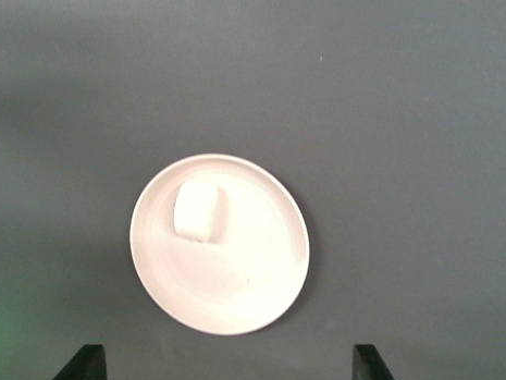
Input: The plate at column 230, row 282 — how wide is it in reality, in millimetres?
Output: Just about 194 mm.
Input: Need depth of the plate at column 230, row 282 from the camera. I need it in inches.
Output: Depth: 18.5 in.
